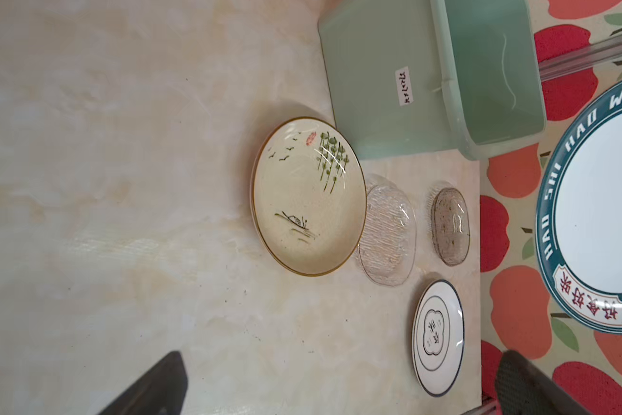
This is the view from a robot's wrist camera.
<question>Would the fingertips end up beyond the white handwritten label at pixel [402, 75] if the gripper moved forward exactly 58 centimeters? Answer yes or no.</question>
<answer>yes</answer>
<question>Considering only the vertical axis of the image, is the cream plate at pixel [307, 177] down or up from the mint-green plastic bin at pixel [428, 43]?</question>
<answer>down</answer>
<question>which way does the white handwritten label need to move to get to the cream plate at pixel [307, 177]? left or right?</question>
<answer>left</answer>
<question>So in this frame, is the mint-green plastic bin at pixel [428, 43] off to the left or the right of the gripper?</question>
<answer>right</answer>
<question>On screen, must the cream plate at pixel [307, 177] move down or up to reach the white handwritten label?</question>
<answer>up</answer>
